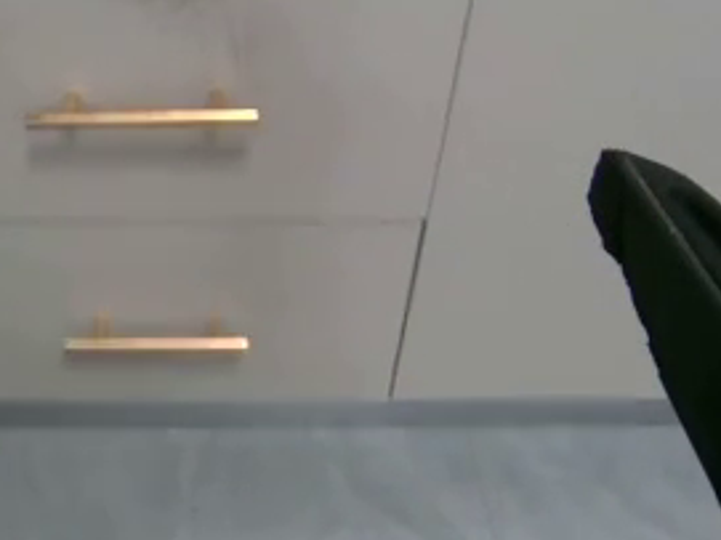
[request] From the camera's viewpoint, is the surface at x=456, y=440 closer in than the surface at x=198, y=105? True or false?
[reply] False.
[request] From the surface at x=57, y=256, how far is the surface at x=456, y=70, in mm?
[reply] About 317 millimeters.
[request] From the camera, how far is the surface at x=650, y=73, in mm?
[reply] About 589 millimeters.
